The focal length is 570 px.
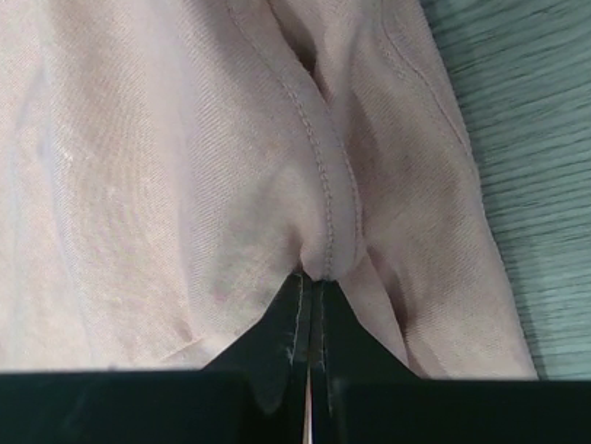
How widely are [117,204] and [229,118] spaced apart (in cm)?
6.1

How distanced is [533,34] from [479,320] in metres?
0.073

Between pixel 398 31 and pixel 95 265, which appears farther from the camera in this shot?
pixel 95 265

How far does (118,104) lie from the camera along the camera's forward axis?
0.163 metres

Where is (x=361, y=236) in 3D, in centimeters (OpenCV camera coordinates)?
(1.6, 0.4, 14.1)

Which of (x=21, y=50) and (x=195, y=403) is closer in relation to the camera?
(x=195, y=403)

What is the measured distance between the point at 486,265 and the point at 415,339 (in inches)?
1.20

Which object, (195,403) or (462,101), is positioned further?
(462,101)

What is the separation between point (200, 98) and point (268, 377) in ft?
0.240

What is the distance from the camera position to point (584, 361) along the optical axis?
153 mm

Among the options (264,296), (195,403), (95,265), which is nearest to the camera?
(195,403)

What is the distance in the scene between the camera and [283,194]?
0.430 feet

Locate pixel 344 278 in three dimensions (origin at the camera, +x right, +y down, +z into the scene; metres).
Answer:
(0.012, 0.014, 0.142)

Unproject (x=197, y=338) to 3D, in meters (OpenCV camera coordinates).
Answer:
(-0.031, 0.037, 0.182)

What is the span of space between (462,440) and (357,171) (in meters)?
0.114

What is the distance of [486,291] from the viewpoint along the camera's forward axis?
14.6 cm

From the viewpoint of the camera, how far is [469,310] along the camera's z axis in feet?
0.492

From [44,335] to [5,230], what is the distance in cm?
4.5

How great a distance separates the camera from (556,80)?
0.415 ft

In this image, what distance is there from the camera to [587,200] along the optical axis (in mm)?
135

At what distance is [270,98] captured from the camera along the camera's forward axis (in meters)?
0.127

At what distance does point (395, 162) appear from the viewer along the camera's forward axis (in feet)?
0.457

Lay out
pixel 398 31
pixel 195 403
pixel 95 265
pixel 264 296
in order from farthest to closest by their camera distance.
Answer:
pixel 95 265, pixel 264 296, pixel 398 31, pixel 195 403
